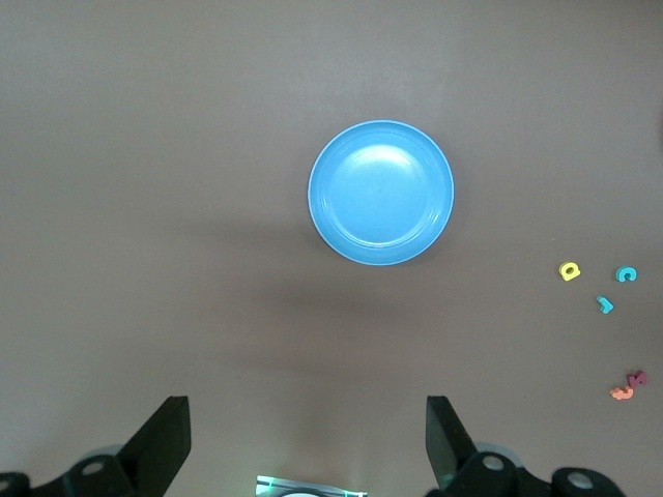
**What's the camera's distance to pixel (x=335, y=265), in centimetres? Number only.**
59.8

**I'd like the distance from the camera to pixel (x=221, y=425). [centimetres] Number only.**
67.2

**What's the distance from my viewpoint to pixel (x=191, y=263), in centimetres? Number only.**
60.5

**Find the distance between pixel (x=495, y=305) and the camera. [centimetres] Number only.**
60.4

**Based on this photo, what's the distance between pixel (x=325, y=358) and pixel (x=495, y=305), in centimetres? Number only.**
27.3

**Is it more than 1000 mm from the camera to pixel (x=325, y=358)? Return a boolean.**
False

